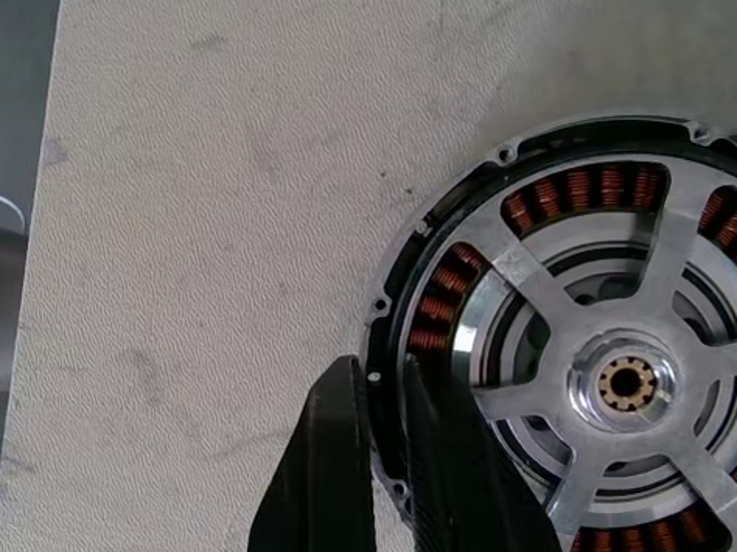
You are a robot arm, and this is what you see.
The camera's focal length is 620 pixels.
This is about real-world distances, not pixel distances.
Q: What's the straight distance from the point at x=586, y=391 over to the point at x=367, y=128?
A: 74 millimeters
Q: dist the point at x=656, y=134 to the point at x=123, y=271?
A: 110 millimeters
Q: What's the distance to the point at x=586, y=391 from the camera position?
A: 95 millimeters
